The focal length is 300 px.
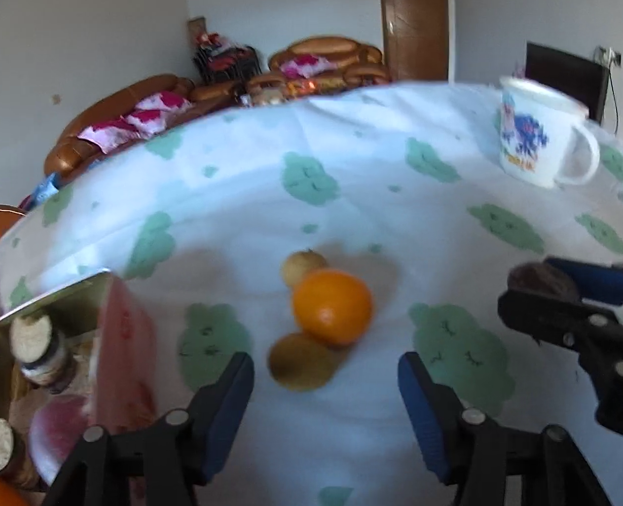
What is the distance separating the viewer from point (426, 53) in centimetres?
318.8

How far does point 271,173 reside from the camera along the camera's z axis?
0.264 metres

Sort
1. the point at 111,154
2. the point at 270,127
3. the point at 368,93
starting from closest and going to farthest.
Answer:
the point at 270,127 → the point at 368,93 → the point at 111,154

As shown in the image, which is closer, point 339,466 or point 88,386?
point 339,466

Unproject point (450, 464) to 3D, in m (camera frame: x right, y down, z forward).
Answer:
(0.034, 0.051, 0.055)

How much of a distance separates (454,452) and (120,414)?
0.123 meters

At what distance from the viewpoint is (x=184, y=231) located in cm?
22.9

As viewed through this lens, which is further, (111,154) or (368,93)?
(111,154)

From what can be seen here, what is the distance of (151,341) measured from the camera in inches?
6.00

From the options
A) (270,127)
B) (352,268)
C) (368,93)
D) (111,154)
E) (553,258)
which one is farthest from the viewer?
(111,154)

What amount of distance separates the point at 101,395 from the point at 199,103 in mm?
3217

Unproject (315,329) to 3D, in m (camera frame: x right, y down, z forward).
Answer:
(0.002, 0.033, 0.129)

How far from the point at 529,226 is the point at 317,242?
167 millimetres

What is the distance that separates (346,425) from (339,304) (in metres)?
0.053

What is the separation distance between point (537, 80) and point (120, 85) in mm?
3483

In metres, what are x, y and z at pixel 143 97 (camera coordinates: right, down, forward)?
(-1.651, -1.571, 2.351)

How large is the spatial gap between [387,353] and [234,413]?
0.082m

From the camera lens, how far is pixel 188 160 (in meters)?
0.252

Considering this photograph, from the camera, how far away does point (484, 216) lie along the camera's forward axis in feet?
0.674

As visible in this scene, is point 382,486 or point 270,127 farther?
point 270,127

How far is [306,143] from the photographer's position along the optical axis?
27.0 cm

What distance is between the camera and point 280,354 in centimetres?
12.0

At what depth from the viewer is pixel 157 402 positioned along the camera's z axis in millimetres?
128
